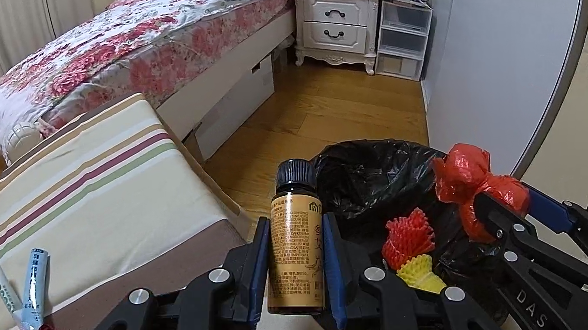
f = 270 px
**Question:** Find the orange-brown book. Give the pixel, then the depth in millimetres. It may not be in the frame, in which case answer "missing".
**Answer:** missing

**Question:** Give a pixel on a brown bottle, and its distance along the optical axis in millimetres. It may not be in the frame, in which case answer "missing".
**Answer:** column 296, row 239, 104 millimeters

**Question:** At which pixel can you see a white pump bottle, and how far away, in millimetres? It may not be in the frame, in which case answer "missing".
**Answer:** missing

